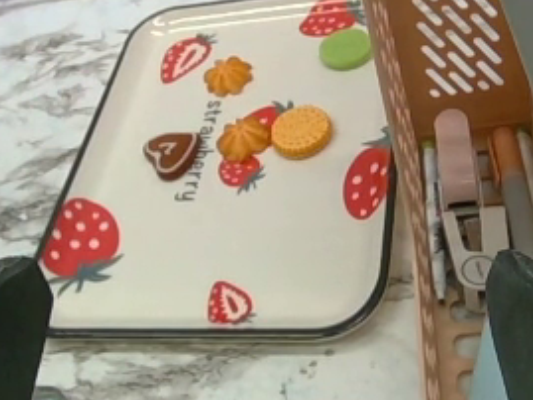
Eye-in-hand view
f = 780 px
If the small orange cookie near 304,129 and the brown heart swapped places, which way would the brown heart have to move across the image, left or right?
Right.
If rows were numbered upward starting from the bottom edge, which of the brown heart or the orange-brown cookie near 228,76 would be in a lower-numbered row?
The brown heart.
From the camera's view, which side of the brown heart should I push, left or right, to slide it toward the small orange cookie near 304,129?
Left.
